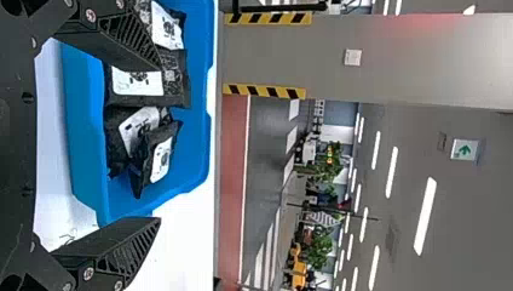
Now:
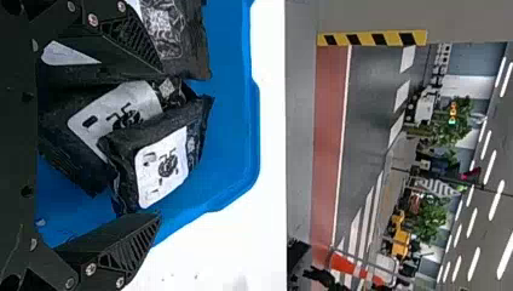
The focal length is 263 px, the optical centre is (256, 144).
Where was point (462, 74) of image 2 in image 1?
[334, 124]
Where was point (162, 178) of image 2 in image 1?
[161, 166]
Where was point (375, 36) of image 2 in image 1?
[269, 89]
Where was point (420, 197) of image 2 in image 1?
[311, 229]
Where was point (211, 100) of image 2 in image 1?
[181, 123]
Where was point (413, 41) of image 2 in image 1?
[296, 96]
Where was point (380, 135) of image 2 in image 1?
[276, 174]
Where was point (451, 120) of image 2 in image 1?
[329, 160]
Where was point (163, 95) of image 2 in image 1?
[162, 116]
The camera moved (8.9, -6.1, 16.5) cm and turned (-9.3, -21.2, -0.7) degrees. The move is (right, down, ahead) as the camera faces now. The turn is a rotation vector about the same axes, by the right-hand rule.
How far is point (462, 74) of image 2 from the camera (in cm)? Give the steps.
In image 1: (334, 124)
Lens distortion: small
With the camera's turn undone = (334, 124) rotated by (9.3, 21.2, 0.7) degrees = (465, 72)
Disparity in x = 465 - 462 = 3 px, too small to triangulate
Depth by eye: about 1023.1 cm
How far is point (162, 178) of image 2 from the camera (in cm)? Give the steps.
In image 1: (161, 166)
Lens distortion: small
With the camera's turn undone = (161, 166) rotated by (9.3, 21.2, 0.7) degrees = (262, 122)
Disparity in x = 262 - 162 = 100 px
Pixels from centre = 262 - 256 = 6 px
Depth = (focal length * move right - pixels from centre * move ahead) / disparity = (263 * 8.9 - 6 * 16.5) / 100 = (2340.7 - 99) / 100 = 2241.7 / 100 = 22.4 cm
